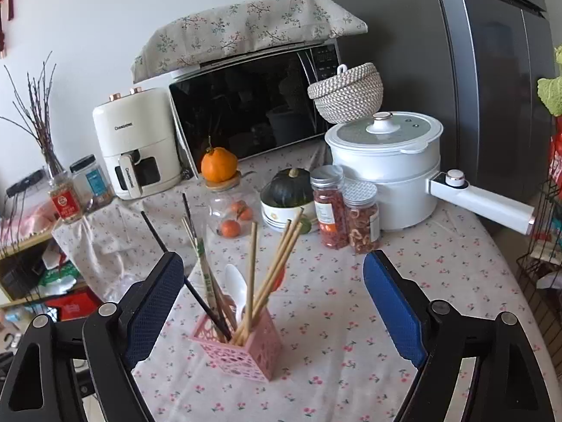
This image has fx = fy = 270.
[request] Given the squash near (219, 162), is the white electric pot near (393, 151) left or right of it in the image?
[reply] right
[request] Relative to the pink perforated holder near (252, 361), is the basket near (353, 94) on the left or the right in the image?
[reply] right
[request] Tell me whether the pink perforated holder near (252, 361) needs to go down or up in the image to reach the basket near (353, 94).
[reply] up
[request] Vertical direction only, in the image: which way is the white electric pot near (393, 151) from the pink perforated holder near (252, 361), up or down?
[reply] up
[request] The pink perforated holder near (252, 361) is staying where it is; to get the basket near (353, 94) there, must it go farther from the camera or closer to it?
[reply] closer
